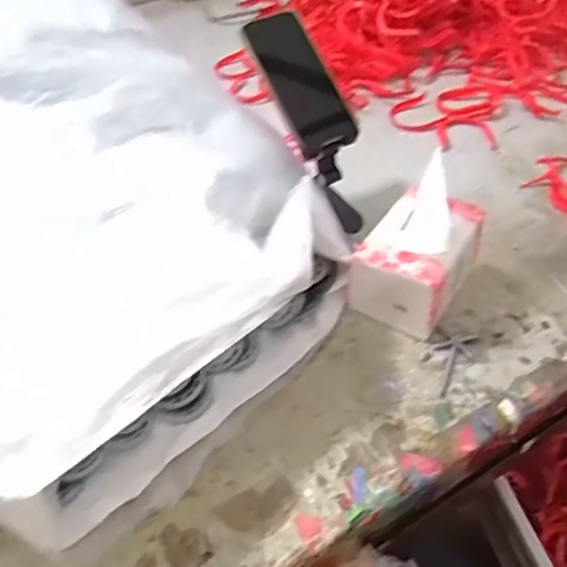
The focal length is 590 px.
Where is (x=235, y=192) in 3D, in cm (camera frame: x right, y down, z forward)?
(-4.4, -8.4, 54.9)

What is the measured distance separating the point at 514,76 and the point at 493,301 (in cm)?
49.1

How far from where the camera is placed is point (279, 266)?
51.9 centimetres

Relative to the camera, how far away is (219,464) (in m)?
0.525

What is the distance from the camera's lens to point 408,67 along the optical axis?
100.2cm

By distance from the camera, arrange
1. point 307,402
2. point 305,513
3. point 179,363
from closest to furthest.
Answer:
1. point 179,363
2. point 305,513
3. point 307,402

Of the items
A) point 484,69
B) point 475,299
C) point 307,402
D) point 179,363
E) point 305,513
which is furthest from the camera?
point 484,69

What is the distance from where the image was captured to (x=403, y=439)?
530 millimetres

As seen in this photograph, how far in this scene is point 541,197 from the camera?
74.3 cm

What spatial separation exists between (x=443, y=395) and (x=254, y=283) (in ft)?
0.696

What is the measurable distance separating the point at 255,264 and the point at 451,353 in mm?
221

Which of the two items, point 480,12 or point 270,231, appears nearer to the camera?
point 270,231

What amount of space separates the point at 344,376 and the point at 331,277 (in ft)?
0.381

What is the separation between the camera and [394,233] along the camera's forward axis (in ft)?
1.930

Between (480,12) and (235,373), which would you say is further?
(480,12)

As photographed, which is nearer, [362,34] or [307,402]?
[307,402]

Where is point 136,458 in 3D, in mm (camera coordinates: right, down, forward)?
(-129, 154, 526)

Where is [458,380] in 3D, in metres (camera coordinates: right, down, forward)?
(0.168, 0.094, 0.570)

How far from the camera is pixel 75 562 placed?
0.463 m

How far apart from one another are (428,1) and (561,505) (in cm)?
79.2

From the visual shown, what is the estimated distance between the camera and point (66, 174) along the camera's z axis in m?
0.564

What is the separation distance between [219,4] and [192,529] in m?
1.144

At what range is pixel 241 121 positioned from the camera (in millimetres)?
657
